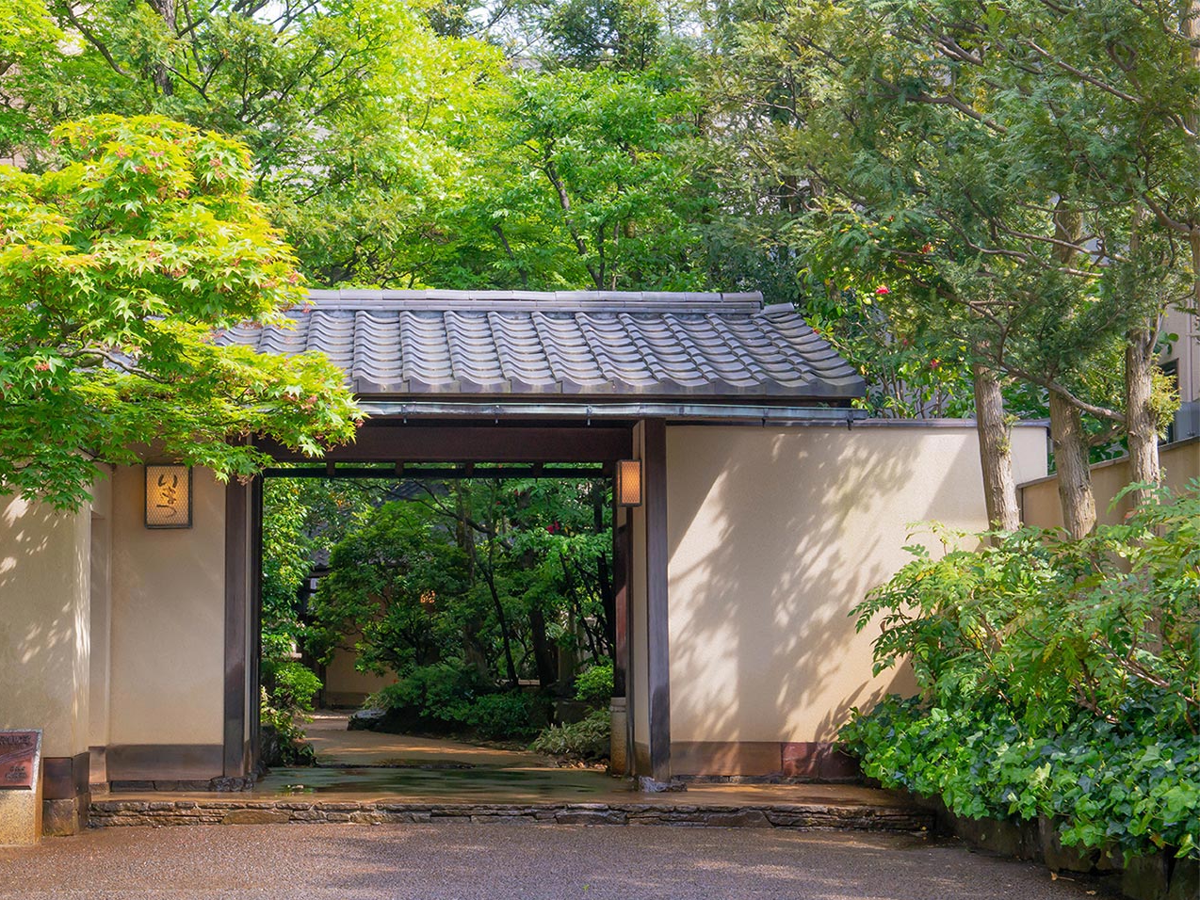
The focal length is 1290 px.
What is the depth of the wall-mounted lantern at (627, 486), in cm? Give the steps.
Opposite edges: (628, 459), (628, 507)
True size ≈ 35.2 cm
Size in pixels = 507 − 459 = 48 px
Depth = focal length × true size ÷ size in pixels = 1290 × 35.2 ÷ 48 = 946.0 cm
